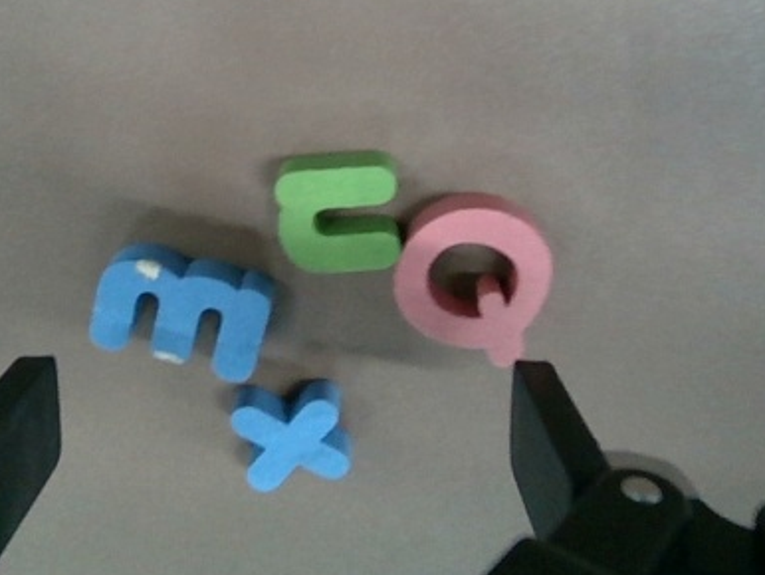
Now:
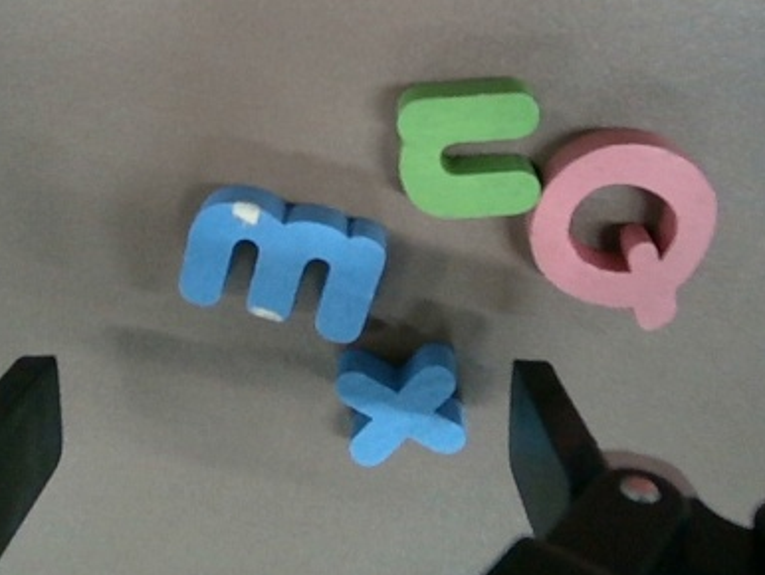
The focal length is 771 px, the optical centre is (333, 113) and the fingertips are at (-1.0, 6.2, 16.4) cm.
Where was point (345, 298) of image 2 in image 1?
[237, 343]
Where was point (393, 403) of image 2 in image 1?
[283, 434]
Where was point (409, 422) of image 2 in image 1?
[298, 451]
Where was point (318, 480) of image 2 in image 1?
[221, 505]
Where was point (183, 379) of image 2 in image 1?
[98, 415]
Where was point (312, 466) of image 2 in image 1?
[215, 492]
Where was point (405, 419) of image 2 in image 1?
[294, 448]
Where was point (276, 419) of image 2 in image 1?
[182, 450]
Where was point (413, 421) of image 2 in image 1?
[302, 450]
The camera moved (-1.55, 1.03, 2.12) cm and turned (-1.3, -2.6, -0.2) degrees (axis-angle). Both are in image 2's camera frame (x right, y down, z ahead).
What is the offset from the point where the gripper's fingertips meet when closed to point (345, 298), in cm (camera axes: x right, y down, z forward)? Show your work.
In image 1: (237, 343)
Lens distortion: small
Corrected for the turn = (237, 343) rotated by (1.3, 2.6, 0.2) degrees = (272, 323)
Shift in x = 272 − 345 = -73 px
Pixels from centre = 272 − 333 = -61 px
Depth = (focal length × move right − pixels from centre × move ahead) / shift = (771 × (-1.55) − (-61) × 2.12) / (-73) = (-1195.05 − (-129.32)) / (-73) = -1065.73 / (-73) = 14.6 cm
Right of the camera = (x − centre x) × depth / focal length = (345 − 333) × 14.6 / 771 = 0.2 cm
Down from the camera = (y − centre y) × depth / focal length = (298 − 113) × 14.6 / 771 = 3.5 cm
From the fingertips = (right, down, depth) − fingertips = (0.2, 3.5, 14.6) − (-1.0, 6.2, 16.4) = (1.2, -2.7, -1.8) cm
Between the fingers? no
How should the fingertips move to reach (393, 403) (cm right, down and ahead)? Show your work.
In image 1: (283, 434)
Lens distortion: small
Corrected for the turn = (283, 434) rotated by (1.3, 2.6, 0.2) degrees = (317, 413)
Shift in x = 317 − 393 = -76 px
Pixels from centre = 317 − 333 = -16 px
Depth = (focal length × move right − pixels from centre × move ahead) / shift = (771 × (-1.55) − (-16) × 2.12) / (-76) = (-1195.05 − (-33.92)) / (-76) = -1161.13 / (-76) = 15.3 cm
Right of the camera = (x − centre x) × depth / focal length = (393 − 333) × 15.3 / 771 = 1.2 cm
Down from the camera = (y − centre y) × depth / focal length = (403 − 113) × 15.3 / 771 = 5.8 cm
From the fingertips = (right, down, depth) − fingertips = (1.2, 5.8, 15.3) − (-1.0, 6.2, 16.4) = (2.2, -0.4, -1.1) cm
Between the fingers? maybe
